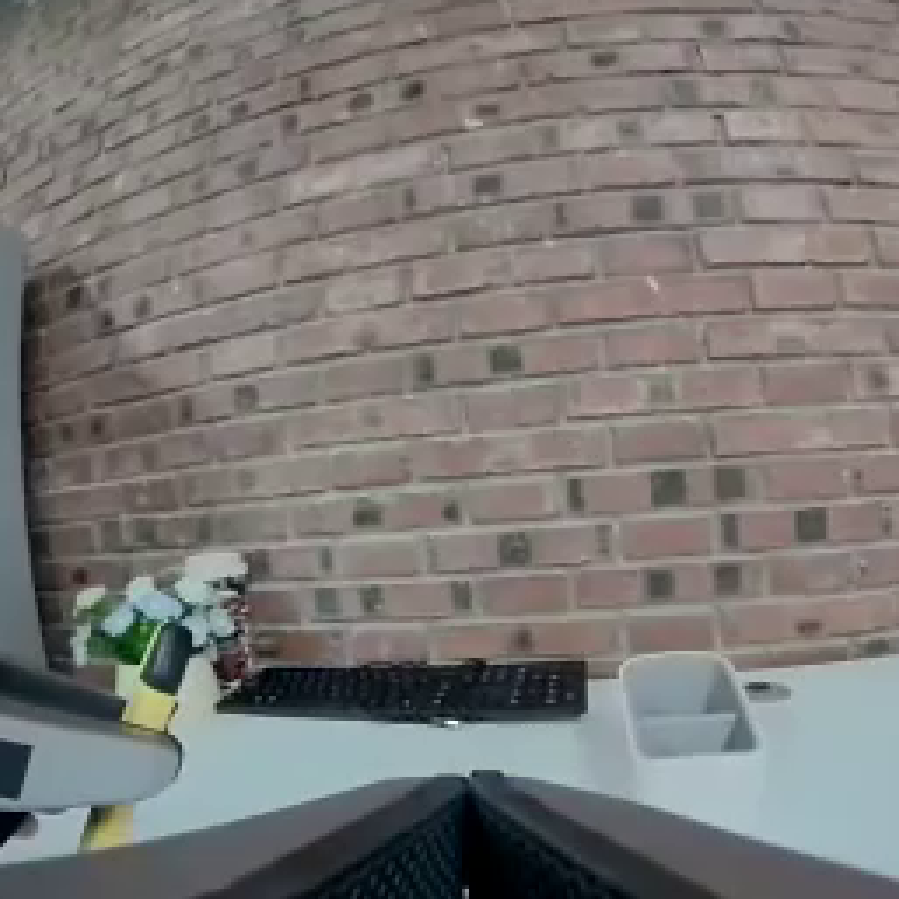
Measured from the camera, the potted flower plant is 56 cm away.
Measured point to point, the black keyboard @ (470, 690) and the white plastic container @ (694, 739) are 26 cm apart.
